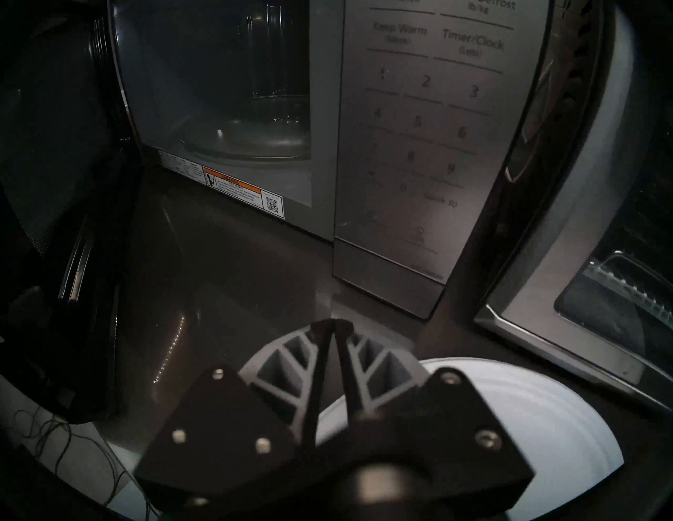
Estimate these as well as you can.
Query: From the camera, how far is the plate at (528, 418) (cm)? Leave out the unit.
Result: 13.9
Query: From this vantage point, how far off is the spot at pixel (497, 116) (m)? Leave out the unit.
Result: 0.094
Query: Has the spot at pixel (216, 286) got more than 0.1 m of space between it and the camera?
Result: Yep.
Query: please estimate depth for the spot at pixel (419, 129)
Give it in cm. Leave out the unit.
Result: 11.5
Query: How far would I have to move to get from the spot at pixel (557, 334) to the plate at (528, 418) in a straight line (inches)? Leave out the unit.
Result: 2.4
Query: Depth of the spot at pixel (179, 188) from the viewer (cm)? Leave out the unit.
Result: 34.7
